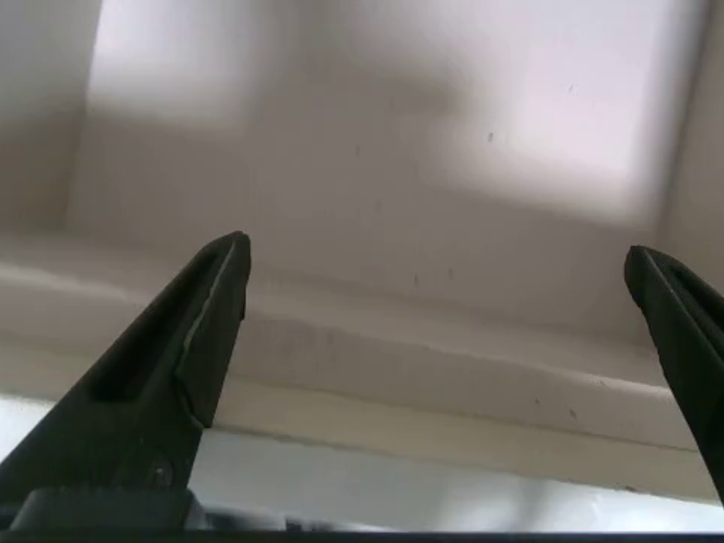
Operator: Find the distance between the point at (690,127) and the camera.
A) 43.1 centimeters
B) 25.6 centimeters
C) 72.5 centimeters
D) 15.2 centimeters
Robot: B)
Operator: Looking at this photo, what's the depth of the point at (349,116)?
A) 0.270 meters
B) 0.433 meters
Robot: A)
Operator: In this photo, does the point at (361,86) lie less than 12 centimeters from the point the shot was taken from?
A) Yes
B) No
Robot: B)
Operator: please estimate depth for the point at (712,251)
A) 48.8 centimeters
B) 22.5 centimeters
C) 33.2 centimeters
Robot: B)
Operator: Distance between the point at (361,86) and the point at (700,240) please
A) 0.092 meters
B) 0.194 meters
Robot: B)
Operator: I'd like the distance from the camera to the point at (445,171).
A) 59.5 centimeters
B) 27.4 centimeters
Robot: B)
